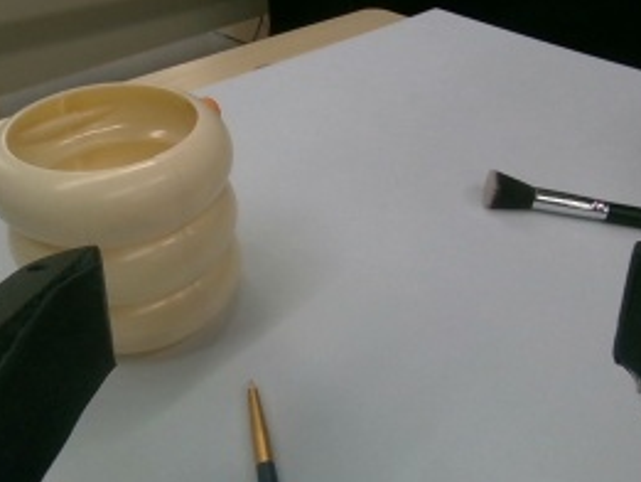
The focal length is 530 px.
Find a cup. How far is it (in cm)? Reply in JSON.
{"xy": [111, 212], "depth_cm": 19.8}
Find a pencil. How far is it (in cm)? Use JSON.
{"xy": [261, 456], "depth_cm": 20.8}
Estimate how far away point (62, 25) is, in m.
1.425
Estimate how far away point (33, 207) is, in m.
0.196
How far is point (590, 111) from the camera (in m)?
0.456
